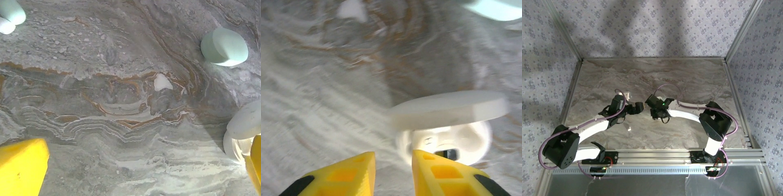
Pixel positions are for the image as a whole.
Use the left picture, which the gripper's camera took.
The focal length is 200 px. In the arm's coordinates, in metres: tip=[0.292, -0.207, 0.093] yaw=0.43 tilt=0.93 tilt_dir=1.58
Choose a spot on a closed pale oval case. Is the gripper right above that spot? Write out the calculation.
Closed pale oval case: pixel (225, 46)
Going straight down, the gripper lands at: (99, 149)
Offset right in the picture ~ 0.124 m
Offset up in the picture ~ 0.107 m
Picture right, in the arm's axes = (cos(yaw), sin(yaw)) = (cos(0.43), sin(0.43)) = (0.909, 0.417)
Picture up, in the arm's axes = (-sin(yaw), cos(yaw)) = (-0.417, 0.909)
Move = offset right * picture right + offset up * picture up = 0.124 * (0.909, 0.417) + 0.107 * (-0.417, 0.909) = (0.068, 0.149) m
New position = tip + move = (0.292, -0.207) + (0.068, 0.149) = (0.360, -0.058) m
Length of the move = sqrt(0.068**2 + 0.149**2) = 0.164 m
Lined up (within 0.02 m)? 0.164 >= 0.02, so no
